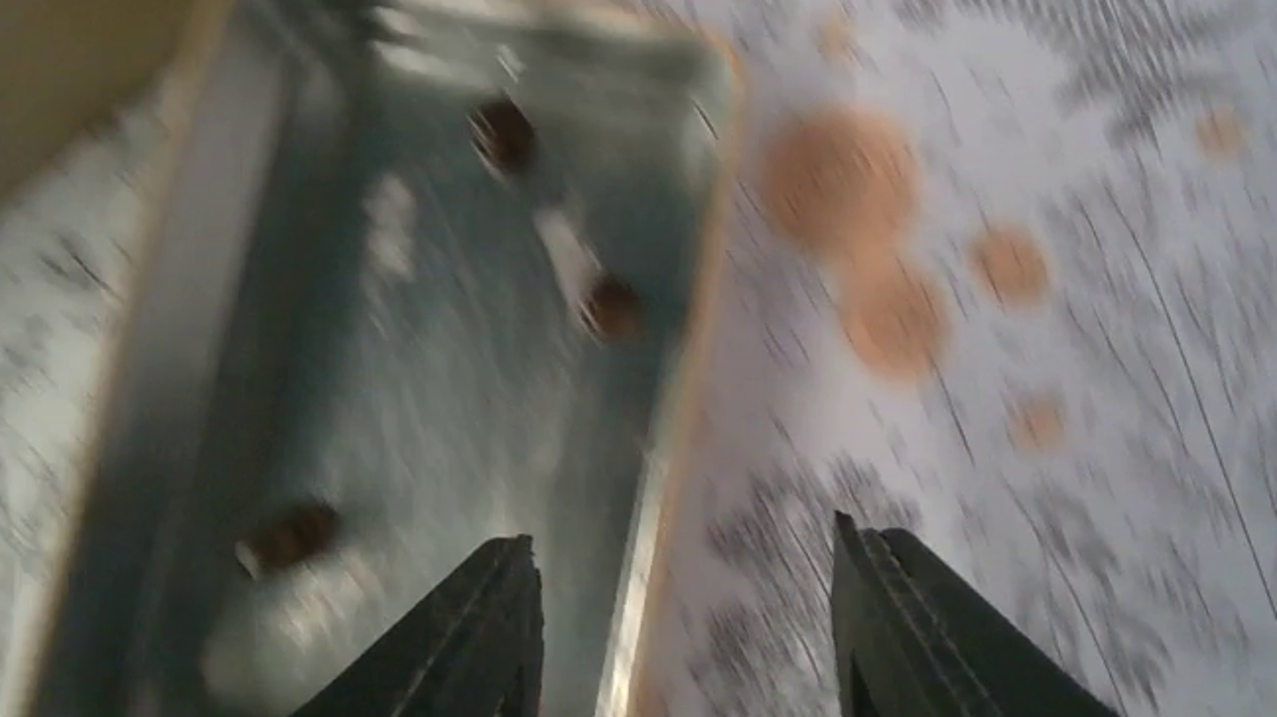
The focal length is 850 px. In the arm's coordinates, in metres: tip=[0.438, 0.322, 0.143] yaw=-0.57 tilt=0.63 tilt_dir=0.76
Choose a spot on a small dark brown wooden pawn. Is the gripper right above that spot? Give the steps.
Small dark brown wooden pawn: at (292, 538)
Going straight down, the gripper lands at: (630, 492)
Error right in the picture ≈ -0.082 m
Error up in the picture ≈ -0.010 m
Picture right, in the arm's axes = (cos(yaw), sin(yaw)) = (cos(-0.57), sin(-0.57)) = (0.842, -0.540)
Picture up, in the arm's axes = (-sin(yaw), cos(yaw)) = (0.540, 0.842)
Move = error right · picture right + error up · picture up = -0.082 · (0.842, -0.540) + (-0.010) · (0.540, 0.842) = (-0.074, 0.036) m
Target = tip + move = (0.438, 0.322) + (-0.074, 0.036) = (0.364, 0.358) m
Distance to move = √((-0.074)² + 0.036²) = 0.082 m
Lined up (within 0.02 m)? 0.082 ≥ 0.02, so no
